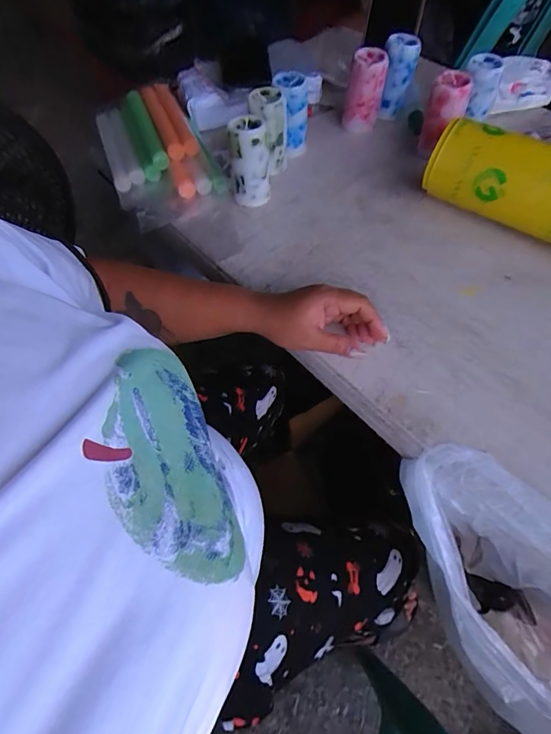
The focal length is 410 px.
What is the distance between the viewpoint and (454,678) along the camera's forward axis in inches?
34.64

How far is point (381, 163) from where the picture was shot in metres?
0.603

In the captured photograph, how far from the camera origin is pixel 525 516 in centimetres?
34.9

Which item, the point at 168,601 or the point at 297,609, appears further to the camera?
the point at 297,609

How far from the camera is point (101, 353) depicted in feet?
0.884

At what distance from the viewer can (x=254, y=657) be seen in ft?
1.311

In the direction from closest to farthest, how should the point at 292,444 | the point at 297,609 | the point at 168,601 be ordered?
the point at 168,601
the point at 297,609
the point at 292,444

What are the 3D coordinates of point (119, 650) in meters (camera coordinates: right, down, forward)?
(-0.069, 0.127, 0.183)

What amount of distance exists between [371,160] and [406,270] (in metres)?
0.219

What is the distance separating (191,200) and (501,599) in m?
0.624

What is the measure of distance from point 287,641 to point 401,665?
661mm

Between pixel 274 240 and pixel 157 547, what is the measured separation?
1.358 ft

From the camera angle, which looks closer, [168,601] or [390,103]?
[168,601]

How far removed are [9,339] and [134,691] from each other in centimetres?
18.6

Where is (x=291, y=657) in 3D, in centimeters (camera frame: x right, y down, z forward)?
(1.7, 31.5, 44.2)

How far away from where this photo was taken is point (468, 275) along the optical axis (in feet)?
1.610

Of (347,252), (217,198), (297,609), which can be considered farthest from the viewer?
(217,198)

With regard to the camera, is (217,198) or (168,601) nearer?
(168,601)

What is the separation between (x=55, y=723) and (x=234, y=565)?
0.366 feet

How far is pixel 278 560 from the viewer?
47.2 centimetres

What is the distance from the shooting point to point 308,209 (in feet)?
1.859

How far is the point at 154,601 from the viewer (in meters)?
0.205

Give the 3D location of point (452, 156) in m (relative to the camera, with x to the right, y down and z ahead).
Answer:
(0.214, -0.255, 0.495)
